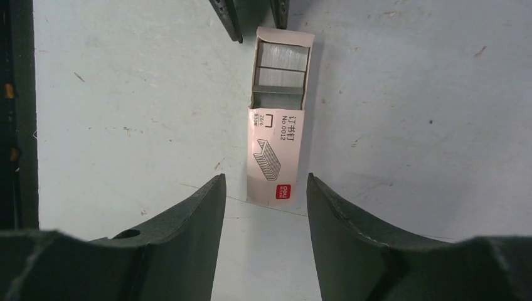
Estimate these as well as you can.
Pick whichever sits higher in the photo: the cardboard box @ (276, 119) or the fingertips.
the cardboard box @ (276, 119)
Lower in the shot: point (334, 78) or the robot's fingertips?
the robot's fingertips
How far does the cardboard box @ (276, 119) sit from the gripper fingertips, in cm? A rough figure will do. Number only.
3
